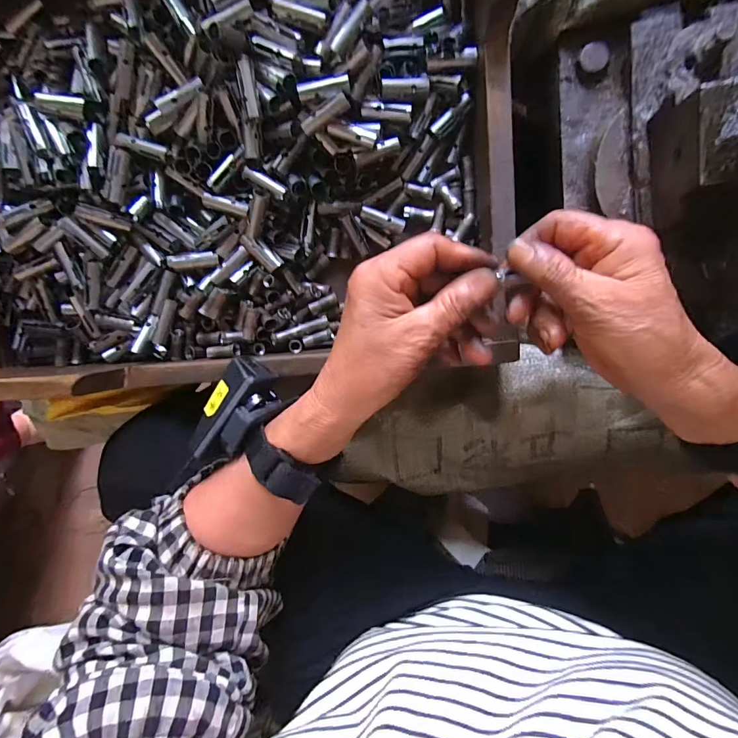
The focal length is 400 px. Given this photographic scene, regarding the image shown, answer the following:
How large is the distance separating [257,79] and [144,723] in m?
0.390

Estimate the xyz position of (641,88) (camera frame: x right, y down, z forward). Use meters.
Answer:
(0.180, -0.186, 0.250)

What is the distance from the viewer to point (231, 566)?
272mm

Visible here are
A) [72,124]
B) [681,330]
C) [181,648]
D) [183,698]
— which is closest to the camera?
[681,330]

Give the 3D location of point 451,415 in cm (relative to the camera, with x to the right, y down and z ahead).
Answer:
(7.2, 3.9, 35.4)

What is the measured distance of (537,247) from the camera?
0.226 metres

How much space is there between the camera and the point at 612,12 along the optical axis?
0.811ft

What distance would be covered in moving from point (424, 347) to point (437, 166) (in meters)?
0.177

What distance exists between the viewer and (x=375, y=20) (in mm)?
264

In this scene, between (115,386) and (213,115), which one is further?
(115,386)

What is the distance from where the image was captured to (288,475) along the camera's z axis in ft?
0.816

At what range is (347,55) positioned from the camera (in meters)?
0.262

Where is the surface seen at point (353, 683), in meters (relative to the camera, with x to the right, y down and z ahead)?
(-0.009, 0.197, 0.272)

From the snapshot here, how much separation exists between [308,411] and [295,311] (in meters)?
0.122

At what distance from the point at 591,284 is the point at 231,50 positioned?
284 millimetres

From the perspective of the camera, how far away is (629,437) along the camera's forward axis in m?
0.324

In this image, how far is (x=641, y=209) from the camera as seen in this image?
0.855 ft

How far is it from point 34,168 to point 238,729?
394 millimetres

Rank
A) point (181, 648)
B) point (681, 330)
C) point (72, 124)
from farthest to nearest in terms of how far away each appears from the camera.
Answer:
point (72, 124), point (181, 648), point (681, 330)

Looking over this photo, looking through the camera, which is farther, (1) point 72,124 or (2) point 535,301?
(1) point 72,124

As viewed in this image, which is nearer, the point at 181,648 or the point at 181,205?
the point at 181,648

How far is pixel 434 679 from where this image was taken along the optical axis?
0.250m

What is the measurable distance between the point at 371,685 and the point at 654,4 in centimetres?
46.9
